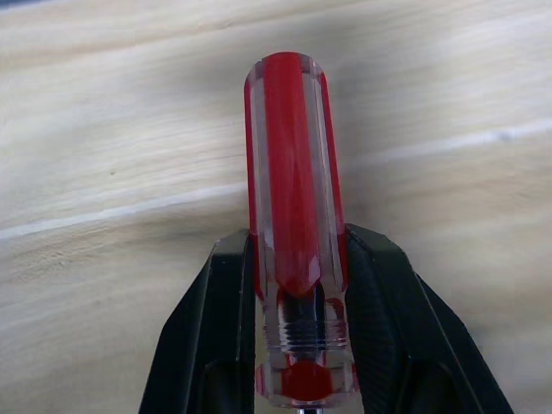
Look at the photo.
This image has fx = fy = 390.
the depth at pixel [43, 22]? A rough figure will do. Answer in a sentence.
From the lens, pixel [43, 22] is about 6 inches away.

Find the depth of the red-handled screwdriver @ [293, 223]. A rough figure will do. Answer in a sentence.
Seen from the camera, the red-handled screwdriver @ [293, 223] lies at a depth of 4 inches.

Is it more than 10 inches from the camera to pixel [488, 86]? (Y/N)
N

Given pixel [310, 74] and pixel [123, 193], return the one closer to the camera. Answer in a sentence.
In the comparison between pixel [310, 74] and pixel [123, 193], the closer to the camera is pixel [310, 74].

Compute the depth of pixel [483, 71] in camera coordinates. A rough figure will do. Answer in a sentence.
Pixel [483, 71] appears at a camera distance of 6 inches.

Find the distance between pixel [437, 41] and the camera. A rough figure will do. Answer in a sentence.
In this image, the depth of pixel [437, 41] is roughly 6 inches.

What depth does the camera see pixel [77, 221] at? A rough figure will do. Answer in a sentence.
The image puts pixel [77, 221] at a depth of 5 inches.

